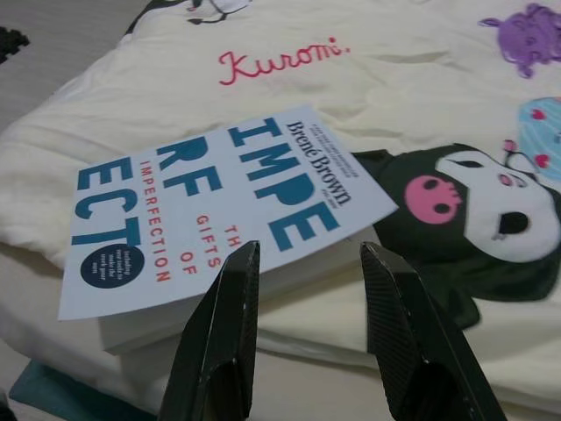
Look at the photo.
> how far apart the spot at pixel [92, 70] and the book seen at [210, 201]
8.7 inches
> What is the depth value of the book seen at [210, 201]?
9.6 inches
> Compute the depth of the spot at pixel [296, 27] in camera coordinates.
15.2 inches
